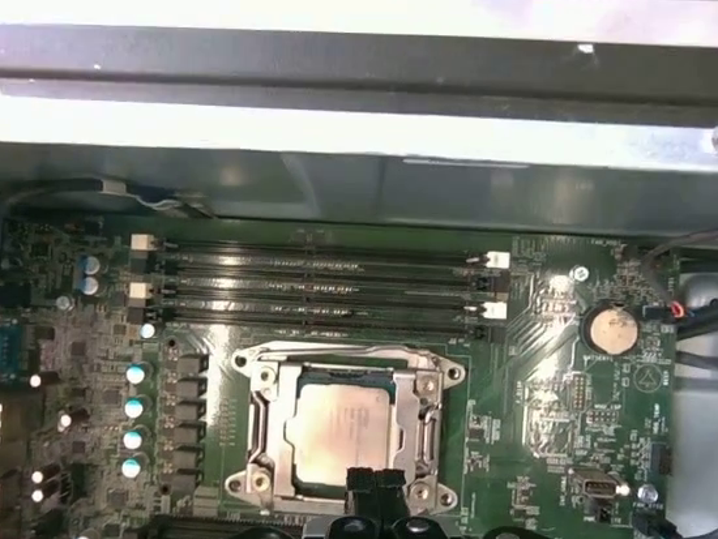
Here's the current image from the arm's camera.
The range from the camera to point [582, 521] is 0.224 meters.
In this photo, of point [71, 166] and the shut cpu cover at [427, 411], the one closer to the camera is point [71, 166].
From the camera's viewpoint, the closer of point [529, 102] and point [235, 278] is point [529, 102].
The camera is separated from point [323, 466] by 0.217 meters.
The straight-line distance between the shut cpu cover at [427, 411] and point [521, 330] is 0.054 meters.
